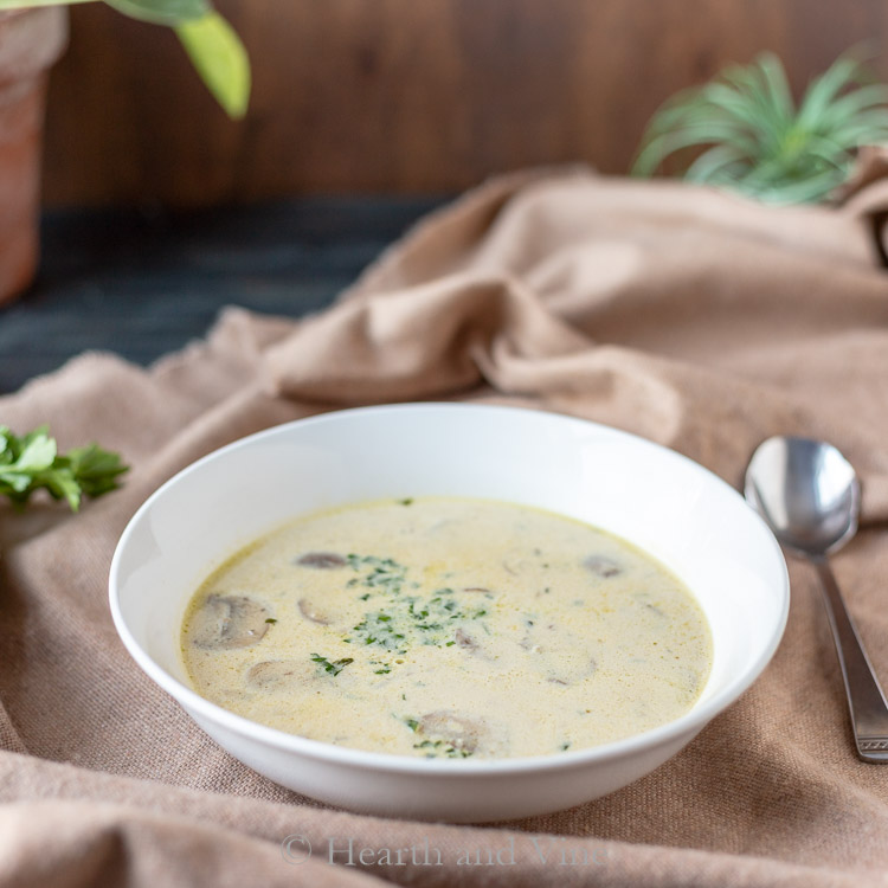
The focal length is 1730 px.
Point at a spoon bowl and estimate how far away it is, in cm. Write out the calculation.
Pixel: (804, 494)
Edges: (765, 442), (843, 545)
Apparent size = √((843 − 765)² + (545 − 442)²) = 129 px
Real size ≈ 4.5 cm
Depth = focal length × real size / apparent size = 1730 × 4.5 / 129 = 60.3 cm
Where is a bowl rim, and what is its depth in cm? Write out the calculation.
Pixel: (406, 761)
Edges: (113, 615), (776, 648)
Apparent size = √((776 − 113)² + (648 − 615)²) = 664 px
Real size ≈ 16.4 cm
Depth = focal length × real size / apparent size = 1730 × 16.4 / 664 = 42.7 cm
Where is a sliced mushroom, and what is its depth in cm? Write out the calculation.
Pixel: (230, 623)
Edges: (192, 628), (270, 617)
Apparent size = √((270 − 192)² + (628 − 617)²) = 79 px
Real size ≈ 2.3 cm
Depth = focal length × real size / apparent size = 1730 × 2.3 / 79 = 50.4 cm
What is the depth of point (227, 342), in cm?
72.7
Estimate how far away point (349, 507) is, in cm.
58.6
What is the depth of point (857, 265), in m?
0.730
